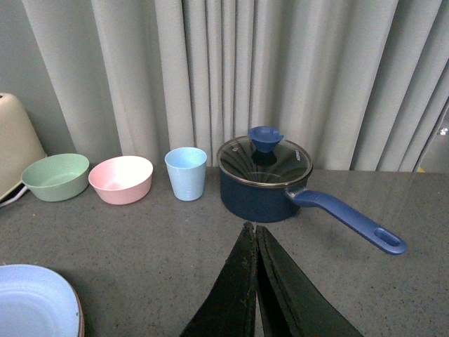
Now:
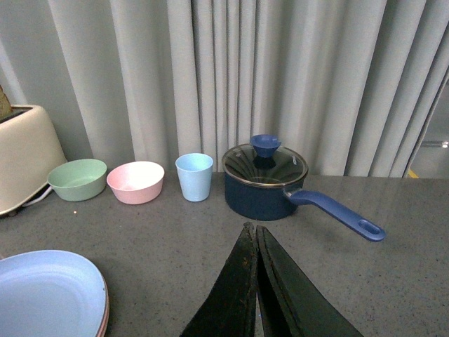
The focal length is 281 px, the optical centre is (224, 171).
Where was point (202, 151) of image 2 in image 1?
[195, 144]
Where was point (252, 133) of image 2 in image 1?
[251, 125]
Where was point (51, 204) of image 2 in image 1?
[27, 205]
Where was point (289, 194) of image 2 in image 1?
[292, 195]
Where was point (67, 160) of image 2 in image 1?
[47, 154]
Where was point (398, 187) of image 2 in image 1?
[409, 182]
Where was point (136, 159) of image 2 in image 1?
[123, 152]
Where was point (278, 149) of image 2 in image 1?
[280, 143]
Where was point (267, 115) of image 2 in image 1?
[267, 104]
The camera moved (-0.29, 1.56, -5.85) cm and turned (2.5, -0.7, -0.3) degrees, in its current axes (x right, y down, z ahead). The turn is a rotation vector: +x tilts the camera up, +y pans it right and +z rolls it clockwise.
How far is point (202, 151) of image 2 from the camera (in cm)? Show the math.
Same point in image 1: (195, 144)
Lens distortion: small
With the camera's turn undone = (195, 144) rotated by (-2.5, 0.7, 0.3) degrees = (199, 156)
Disparity in y = 156 - 151 = 5 px, too small to triangulate
Depth ≈ 68.9 cm
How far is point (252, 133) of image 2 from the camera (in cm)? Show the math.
Same point in image 1: (251, 125)
Lens distortion: small
With the camera's turn undone = (251, 125) rotated by (-2.5, 0.7, 0.3) degrees = (255, 138)
Disparity in y = 138 - 133 = 5 px, too small to triangulate
Depth ≈ 65.6 cm
